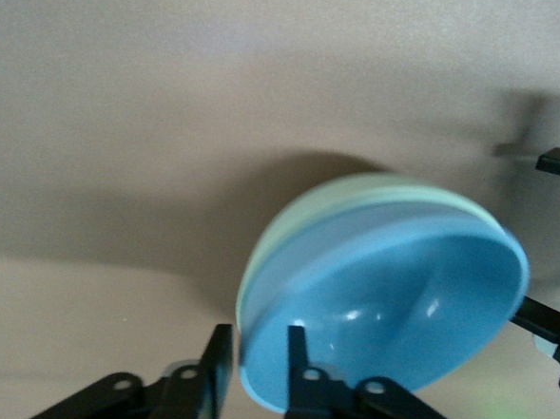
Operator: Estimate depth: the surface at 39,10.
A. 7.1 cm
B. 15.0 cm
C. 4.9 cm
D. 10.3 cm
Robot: B. 15.0 cm
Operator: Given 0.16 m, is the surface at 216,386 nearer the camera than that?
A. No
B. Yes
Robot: B. Yes
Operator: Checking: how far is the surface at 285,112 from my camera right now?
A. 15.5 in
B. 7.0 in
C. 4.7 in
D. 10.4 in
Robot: B. 7.0 in
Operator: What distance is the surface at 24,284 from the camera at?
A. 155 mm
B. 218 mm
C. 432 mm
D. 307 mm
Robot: B. 218 mm
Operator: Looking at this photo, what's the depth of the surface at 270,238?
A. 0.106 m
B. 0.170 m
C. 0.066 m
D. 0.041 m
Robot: B. 0.170 m
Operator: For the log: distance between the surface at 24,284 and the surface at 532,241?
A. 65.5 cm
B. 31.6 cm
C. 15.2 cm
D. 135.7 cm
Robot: B. 31.6 cm
